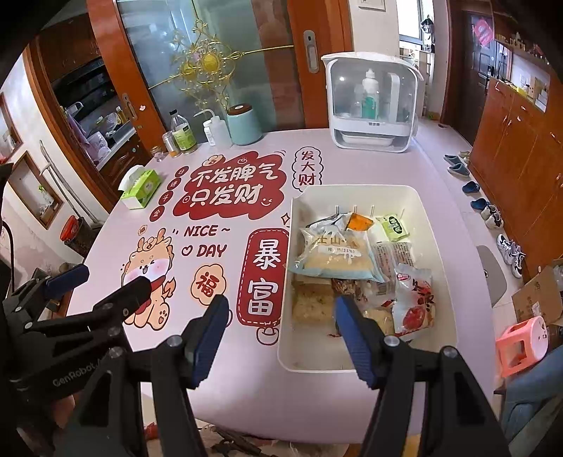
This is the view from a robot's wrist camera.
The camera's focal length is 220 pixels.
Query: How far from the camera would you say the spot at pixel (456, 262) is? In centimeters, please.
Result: Approximately 33.6cm.
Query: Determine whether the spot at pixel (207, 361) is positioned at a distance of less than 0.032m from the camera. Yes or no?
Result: no
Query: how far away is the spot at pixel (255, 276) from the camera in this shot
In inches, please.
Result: I'd estimate 15.9in.
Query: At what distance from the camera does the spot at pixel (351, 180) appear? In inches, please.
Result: It's roughly 20.4in from the lens.
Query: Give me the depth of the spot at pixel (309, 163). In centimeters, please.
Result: 58.4cm from the camera.
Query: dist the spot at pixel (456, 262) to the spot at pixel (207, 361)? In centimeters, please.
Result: They're about 47.1cm apart.
